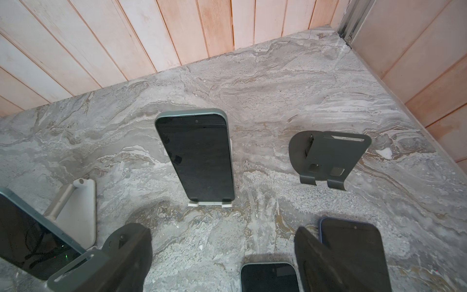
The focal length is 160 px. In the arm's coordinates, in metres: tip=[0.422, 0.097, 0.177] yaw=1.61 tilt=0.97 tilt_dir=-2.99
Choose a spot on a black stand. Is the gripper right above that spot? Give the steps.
Black stand: at (325, 154)
Where the gripper would land: (239, 236)
Offset right in the picture ≈ 0.119 m
Offset up in the picture ≈ 0.085 m
Picture right, in the arm's axes = (cos(yaw), sin(yaw)) = (cos(1.61), sin(1.61)) = (-0.039, 0.999)
Picture up, in the arm's axes = (-sin(yaw), cos(yaw)) = (-0.999, -0.039)
Move = offset right × picture right + offset up × picture up = 0.119 × (-0.039, 0.999) + 0.085 × (-0.999, -0.039) = (-0.090, 0.116) m
Goal = tip + move = (0.422, 0.097) + (-0.090, 0.116) = (0.332, 0.213) m
Distance to move = √((-0.090)² + 0.116²) = 0.147 m
Lined up (within 0.02 m)? 0.147 ≥ 0.02, so no
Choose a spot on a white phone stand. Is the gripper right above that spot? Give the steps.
White phone stand: at (70, 212)
Where the gripper would land: (239, 236)
Offset right in the picture ≈ -0.283 m
Offset up in the picture ≈ 0.036 m
Picture right, in the arm's axes = (cos(yaw), sin(yaw)) = (cos(1.61), sin(1.61)) = (-0.039, 0.999)
Picture up, in the arm's axes = (-sin(yaw), cos(yaw)) = (-0.999, -0.039)
Move = offset right × picture right + offset up × picture up = -0.283 × (-0.039, 0.999) + 0.036 × (-0.999, -0.039) = (-0.025, -0.284) m
Goal = tip + move = (0.422, 0.097) + (-0.025, -0.284) = (0.397, -0.187) m
Distance to move = √((-0.025)² + (-0.284)²) = 0.285 m
Lined up (within 0.02 m)? 0.285 ≥ 0.02, so no
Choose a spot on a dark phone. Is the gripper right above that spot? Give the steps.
Dark phone: at (273, 277)
Where the gripper would land: (239, 236)
Offset right in the picture ≈ 0.040 m
Offset up in the picture ≈ -0.043 m
Picture right, in the arm's axes = (cos(yaw), sin(yaw)) = (cos(1.61), sin(1.61)) = (-0.039, 0.999)
Picture up, in the arm's axes = (-sin(yaw), cos(yaw)) = (-0.999, -0.039)
Move = offset right × picture right + offset up × picture up = 0.040 × (-0.039, 0.999) + (-0.043) × (-0.999, -0.039) = (0.041, 0.042) m
Goal = tip + move = (0.422, 0.097) + (0.041, 0.042) = (0.463, 0.139) m
Distance to move = √(0.041² + 0.042²) = 0.059 m
Lined up (within 0.02 m)? 0.059 ≥ 0.02, so no
